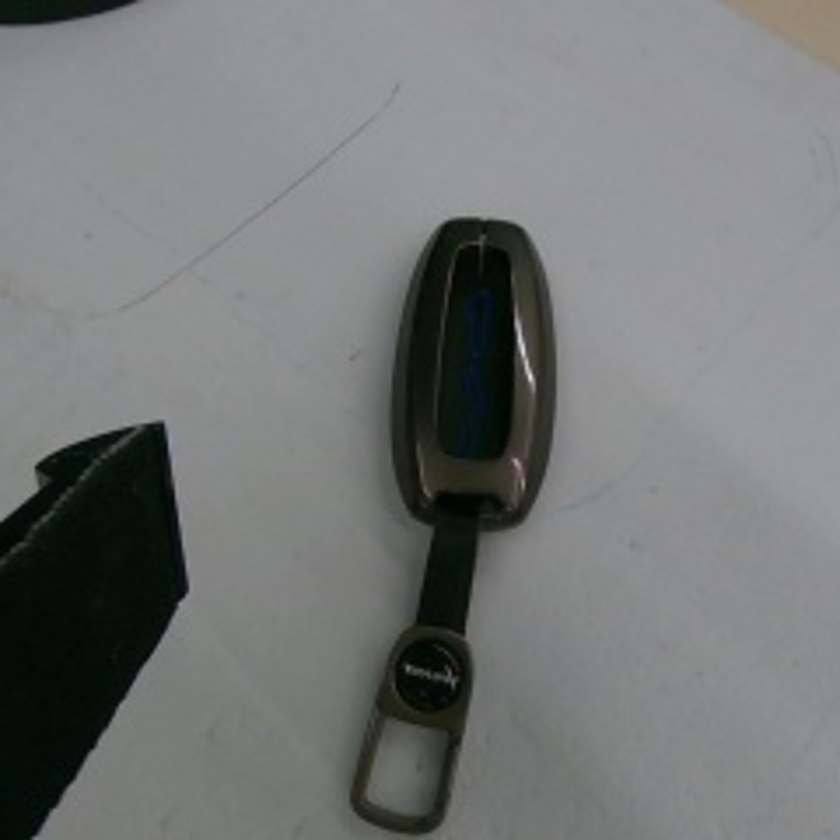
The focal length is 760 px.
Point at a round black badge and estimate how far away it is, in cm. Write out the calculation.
Position in the image: (428, 666)
Endpoints: (430, 642), (430, 712)
Span in pixels = 712 - 642 = 70 px
Physical span ~ 1.5 cm
Distance from the camera = focal length * physical span / span in pixels = 760 * 1.5 / 70 = 16.3 cm
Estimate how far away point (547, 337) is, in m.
0.20
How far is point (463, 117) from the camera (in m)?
0.24
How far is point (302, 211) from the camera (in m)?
0.23
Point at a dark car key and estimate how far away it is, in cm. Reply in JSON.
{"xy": [477, 344], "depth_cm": 19.2}
